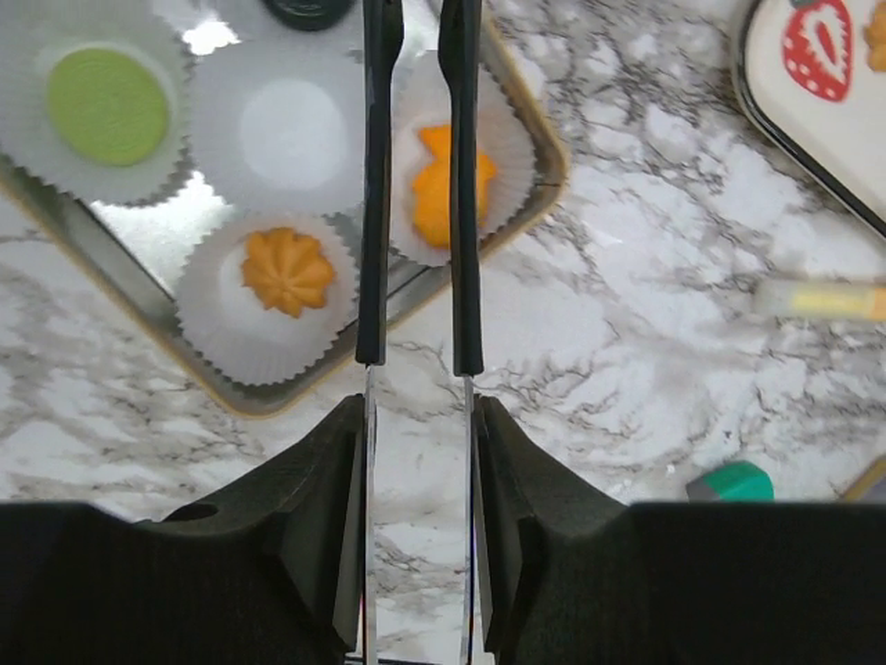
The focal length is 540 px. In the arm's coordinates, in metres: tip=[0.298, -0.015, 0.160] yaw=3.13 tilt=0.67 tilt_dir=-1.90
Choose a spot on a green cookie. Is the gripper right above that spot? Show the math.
Green cookie: at (105, 100)
Going straight down, the gripper lands at: (367, 308)
Gap right in the image ≈ -0.108 m
Gap up in the image ≈ 0.096 m
Image right, in the arm's axes = (cos(yaw), sin(yaw)) = (cos(3.13), sin(3.13)) = (-1.000, 0.012)
Image up, in the arm's axes = (-sin(yaw), cos(yaw)) = (-0.012, -1.000)
Move = gap right × image right + gap up × image up = -0.108 × (-1.000, 0.012) + 0.096 × (-0.012, -1.000) = (0.107, -0.097) m
Goal = tip + move = (0.298, -0.015) + (0.107, -0.097) = (0.405, -0.112) m
Length of the move = √(0.107² + (-0.097)²) = 0.144 m
Lined up (within 0.02 m)? 0.144 ≥ 0.02, so no
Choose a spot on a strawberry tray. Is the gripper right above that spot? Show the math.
Strawberry tray: at (807, 56)
Going straight down, the gripper lands at: (367, 308)
Gap right in the image ≈ 0.248 m
Gap up in the image ≈ 0.136 m
Image right, in the arm's axes = (cos(yaw), sin(yaw)) = (cos(3.13), sin(3.13)) = (-1.000, 0.012)
Image up, in the arm's axes = (-sin(yaw), cos(yaw)) = (-0.012, -1.000)
Move = gap right × image right + gap up × image up = 0.248 × (-1.000, 0.012) + 0.136 × (-0.012, -1.000) = (-0.250, -0.133) m
Goal = tip + move = (0.298, -0.015) + (-0.250, -0.133) = (0.048, -0.148) m
Length of the move = √((-0.250)² + (-0.133)²) = 0.283 m
Lined up (within 0.02 m)? 0.283 ≥ 0.02, so no
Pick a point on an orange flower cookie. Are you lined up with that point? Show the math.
Orange flower cookie: at (287, 270)
Going straight down, the gripper lands at: (367, 308)
Gap right in the image ≈ -0.039 m
Gap up in the image ≈ 0.024 m
Image right, in the arm's axes = (cos(yaw), sin(yaw)) = (cos(3.13), sin(3.13)) = (-1.000, 0.012)
Image up, in the arm's axes = (-sin(yaw), cos(yaw)) = (-0.012, -1.000)
Move = gap right × image right + gap up × image up = -0.039 × (-1.000, 0.012) + 0.024 × (-0.012, -1.000) = (0.039, -0.024) m
Goal = tip + move = (0.298, -0.015) + (0.039, -0.024) = (0.337, -0.039) m
Length of the move = √(0.039² + (-0.024)²) = 0.046 m
Lined up (within 0.02 m)? 0.046 ≥ 0.02, so no
